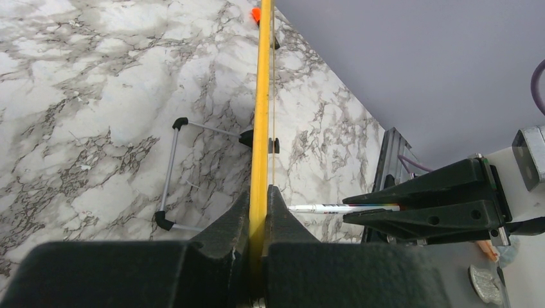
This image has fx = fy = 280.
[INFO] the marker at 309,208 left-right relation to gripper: right
